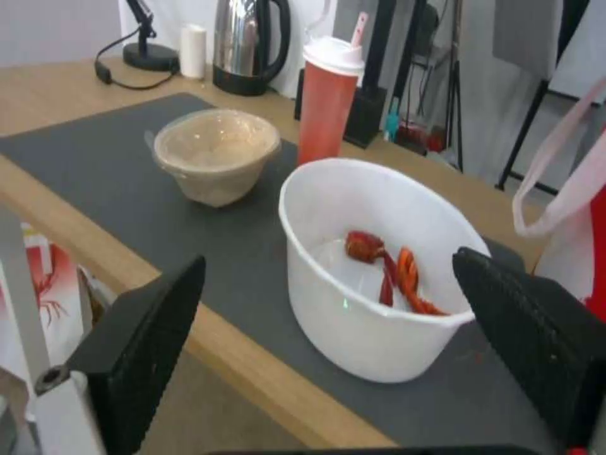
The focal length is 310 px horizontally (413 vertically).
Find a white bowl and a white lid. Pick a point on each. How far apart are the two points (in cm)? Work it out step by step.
White bowl: at (335, 196), depth ~ 43.4 cm
White lid: at (333, 54), depth ~ 40.2 cm
Difference across the image ~ 13.9 cm
Depth difference = 43.4 - 40.2 = 3.2 cm
Total distance = sqrt(difference across the image**2 + depth difference**2) = sqrt(13.9**2 + 3.2**2) = 14.3 cm
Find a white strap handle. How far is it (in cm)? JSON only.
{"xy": [586, 182], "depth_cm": 25.0}
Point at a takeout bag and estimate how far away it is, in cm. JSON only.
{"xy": [573, 258], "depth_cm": 29.3}
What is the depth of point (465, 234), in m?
0.370
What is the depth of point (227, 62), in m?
0.806
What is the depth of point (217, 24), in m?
0.795
